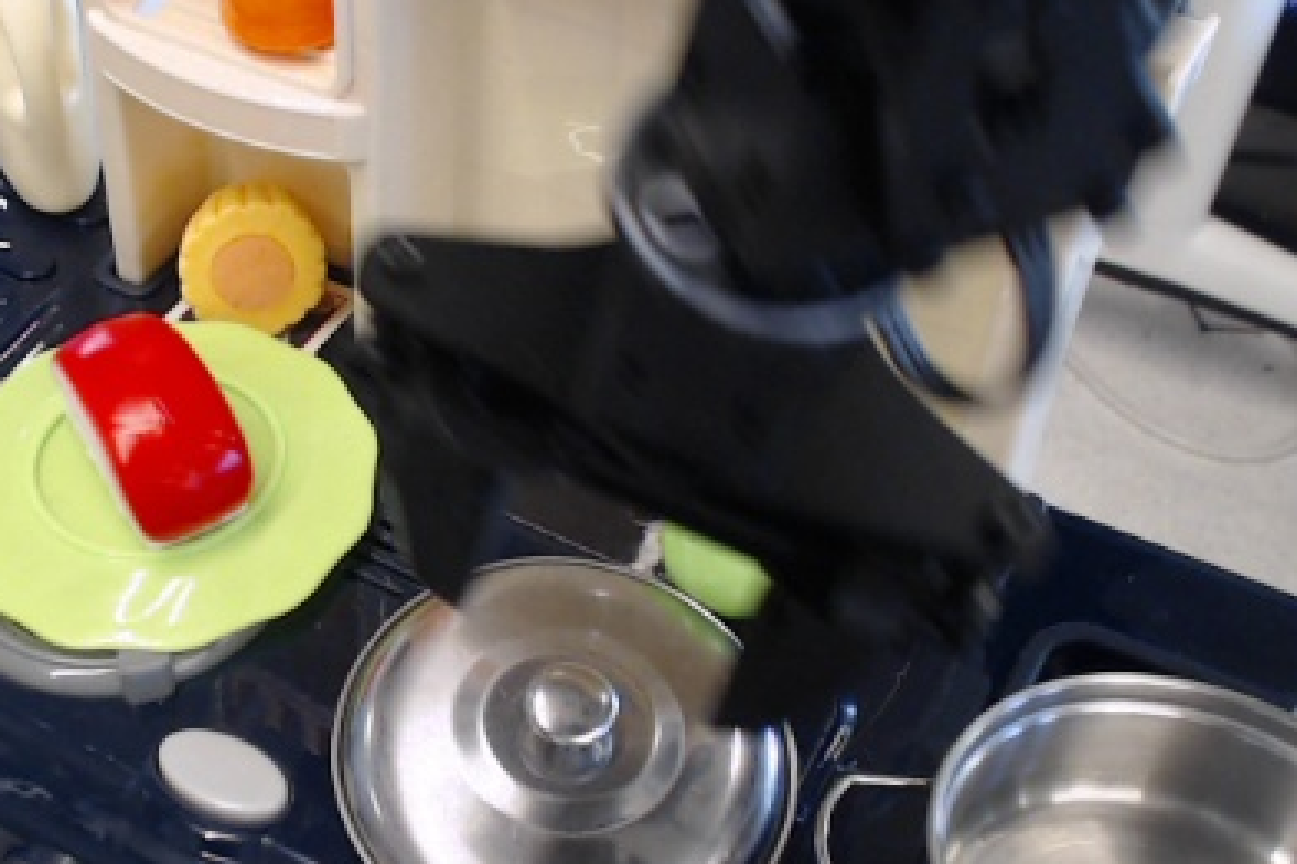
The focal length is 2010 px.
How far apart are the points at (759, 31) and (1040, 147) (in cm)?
3.2
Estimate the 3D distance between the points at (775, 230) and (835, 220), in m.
0.007
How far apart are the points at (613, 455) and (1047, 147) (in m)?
0.10
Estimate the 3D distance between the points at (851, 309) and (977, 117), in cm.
3.5
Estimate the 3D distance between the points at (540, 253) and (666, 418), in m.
0.04
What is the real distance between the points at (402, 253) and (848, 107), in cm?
9.3
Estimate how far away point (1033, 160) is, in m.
0.22
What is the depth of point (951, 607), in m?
0.29
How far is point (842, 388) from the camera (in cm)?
28.2
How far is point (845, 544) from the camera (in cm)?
29.0
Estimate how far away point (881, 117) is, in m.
0.21
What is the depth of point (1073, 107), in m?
0.21
